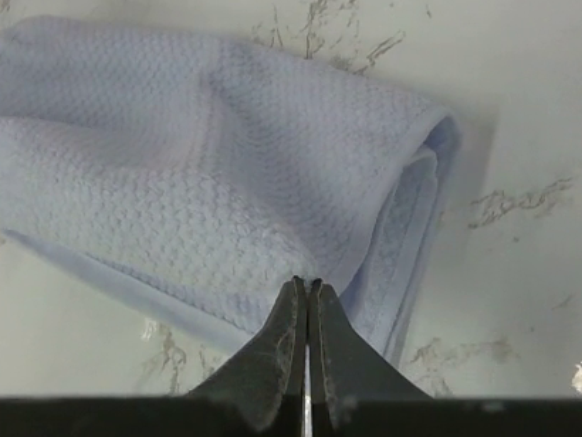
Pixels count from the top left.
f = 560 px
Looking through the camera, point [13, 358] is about 11.9 inches away.
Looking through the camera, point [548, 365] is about 7.6 inches away.
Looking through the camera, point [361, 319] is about 8.3 inches away.
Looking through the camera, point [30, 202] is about 8.6 inches away.
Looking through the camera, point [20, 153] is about 8.7 inches away.
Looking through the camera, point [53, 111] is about 10.9 inches away.
